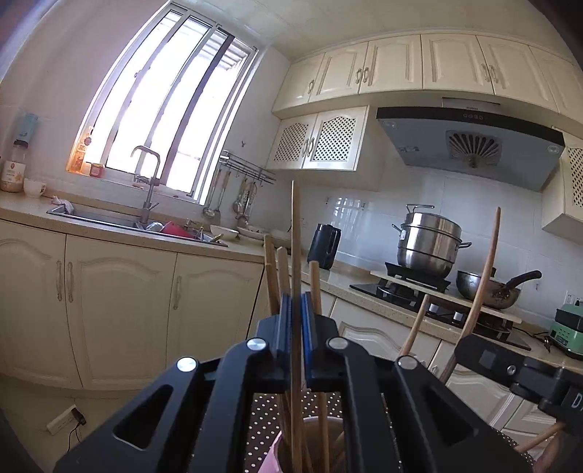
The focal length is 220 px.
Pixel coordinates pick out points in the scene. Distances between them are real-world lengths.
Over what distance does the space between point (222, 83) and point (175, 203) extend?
3.103 feet

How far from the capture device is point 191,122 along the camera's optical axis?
1.226 metres

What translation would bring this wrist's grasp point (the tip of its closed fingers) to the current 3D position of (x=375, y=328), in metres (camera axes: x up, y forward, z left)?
(-0.247, 0.543, -0.274)

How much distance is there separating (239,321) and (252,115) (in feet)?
4.474

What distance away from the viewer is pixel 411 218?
0.862m

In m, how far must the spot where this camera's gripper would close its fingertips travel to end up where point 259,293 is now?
0.964

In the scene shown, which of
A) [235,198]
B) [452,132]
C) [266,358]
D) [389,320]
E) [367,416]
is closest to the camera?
[367,416]

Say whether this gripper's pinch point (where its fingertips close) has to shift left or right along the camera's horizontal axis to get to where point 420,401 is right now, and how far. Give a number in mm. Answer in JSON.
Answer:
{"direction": "right", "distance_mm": 37}

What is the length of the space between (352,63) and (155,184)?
1.387 meters

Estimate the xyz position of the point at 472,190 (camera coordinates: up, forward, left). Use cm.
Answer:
(29.8, 93.5, -99.9)

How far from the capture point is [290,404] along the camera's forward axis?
0.338ft

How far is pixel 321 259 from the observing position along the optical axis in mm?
1177

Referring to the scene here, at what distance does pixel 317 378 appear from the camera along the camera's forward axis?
2.59 inches

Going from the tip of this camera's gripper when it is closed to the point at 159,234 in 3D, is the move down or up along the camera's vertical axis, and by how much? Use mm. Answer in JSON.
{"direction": "up", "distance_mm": 69}

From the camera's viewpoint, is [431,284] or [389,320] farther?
[431,284]

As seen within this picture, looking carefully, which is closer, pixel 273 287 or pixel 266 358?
pixel 266 358

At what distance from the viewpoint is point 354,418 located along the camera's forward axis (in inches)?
1.77

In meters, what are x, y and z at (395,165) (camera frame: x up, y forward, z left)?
(0.505, 1.282, -0.655)

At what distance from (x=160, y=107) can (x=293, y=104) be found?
35.66 inches

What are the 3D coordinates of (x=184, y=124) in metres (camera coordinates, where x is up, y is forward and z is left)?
(0.767, 1.185, 0.705)

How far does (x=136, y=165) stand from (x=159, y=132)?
252 mm

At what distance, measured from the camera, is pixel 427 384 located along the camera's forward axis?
0.052 metres

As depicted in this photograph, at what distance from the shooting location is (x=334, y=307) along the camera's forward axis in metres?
0.789

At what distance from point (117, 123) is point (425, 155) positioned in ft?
5.809

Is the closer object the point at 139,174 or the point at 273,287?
the point at 273,287

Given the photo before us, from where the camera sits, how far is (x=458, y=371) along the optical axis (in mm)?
458

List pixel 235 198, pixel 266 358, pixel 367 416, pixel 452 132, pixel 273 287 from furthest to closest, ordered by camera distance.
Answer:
1. pixel 235 198
2. pixel 452 132
3. pixel 273 287
4. pixel 266 358
5. pixel 367 416
